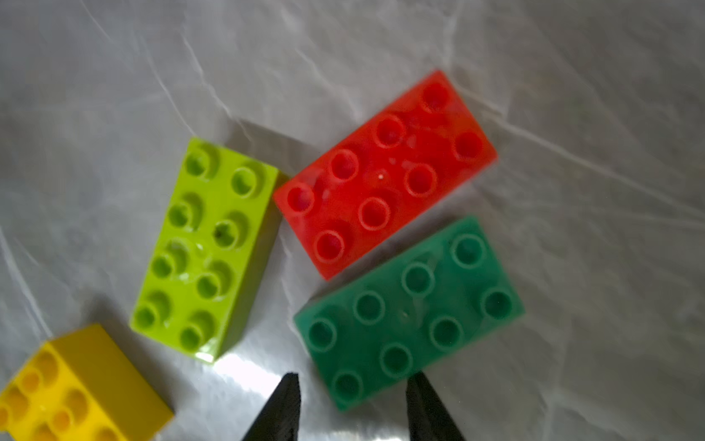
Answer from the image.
The lime brick at column 206, row 248 sits 3.6 in from the camera.
The spot at column 513, row 341 sits 4.0 in from the camera.
The spot at column 129, row 180 sits 4.5 in from the camera.
The spot at column 104, row 34 sits 4.6 in from the camera.
The spot at column 65, row 410 sits 3.8 in from the camera.
The spot at column 427, row 166 sits 3.4 in from the camera.
Checking the spot at column 524, row 233 against the spot at column 459, row 237, the farther from the camera turns out to be the spot at column 524, row 233.
